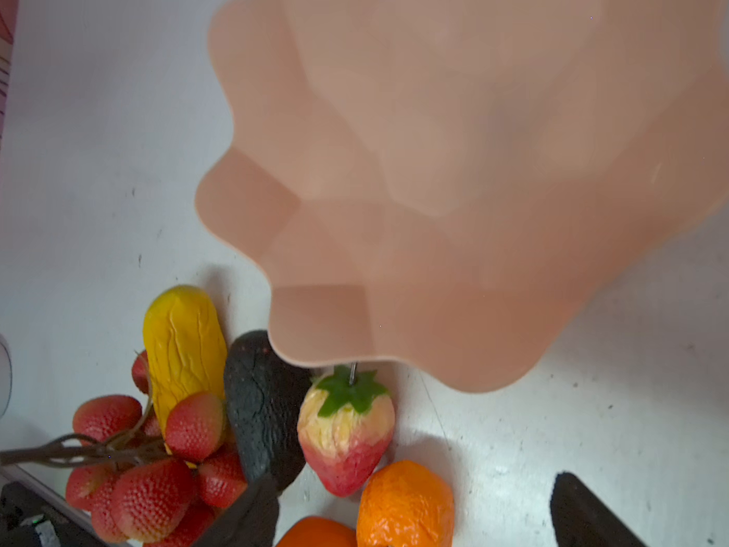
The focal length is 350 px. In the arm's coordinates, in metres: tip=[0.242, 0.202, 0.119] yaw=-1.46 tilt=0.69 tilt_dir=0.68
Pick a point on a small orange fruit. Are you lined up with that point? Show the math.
Small orange fruit: pixel (406, 504)
Where the gripper would land, going straight down: (487, 408)
Gap right in the picture: about -0.034 m
Gap up in the picture: about -0.038 m
Picture right, in the arm's axes = (cos(yaw), sin(yaw)) = (cos(-1.46), sin(-1.46)) = (0.111, -0.994)
Picture up, in the arm's axes = (-sin(yaw), cos(yaw)) = (0.994, 0.111)
Move = gap right * picture right + gap up * picture up = -0.034 * (0.111, -0.994) + (-0.038) * (0.994, 0.111) = (-0.042, 0.030) m
Goal = tip + move = (0.242, 0.202) + (-0.042, 0.030) = (0.200, 0.232) m
Length of the move = sqrt((-0.042)^2 + 0.030^2) = 0.052 m
Lined up (within 0.02 m)? 0.052 >= 0.02, so no
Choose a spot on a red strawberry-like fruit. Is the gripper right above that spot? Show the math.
Red strawberry-like fruit: pixel (156, 488)
Where the gripper would land, going straight down: (487, 408)
Gap right in the picture: about -0.164 m
Gap up in the picture: about -0.037 m
Picture right, in the arm's axes = (cos(yaw), sin(yaw)) = (cos(-1.46), sin(-1.46)) = (0.111, -0.994)
Picture up, in the arm's axes = (-sin(yaw), cos(yaw)) = (0.994, 0.111)
Move = gap right * picture right + gap up * picture up = -0.164 * (0.111, -0.994) + (-0.037) * (0.994, 0.111) = (-0.055, 0.159) m
Goal = tip + move = (0.242, 0.202) + (-0.055, 0.159) = (0.187, 0.361) m
Length of the move = sqrt((-0.055)^2 + 0.159^2) = 0.168 m
Lined up (within 0.02 m)? 0.168 >= 0.02, so no
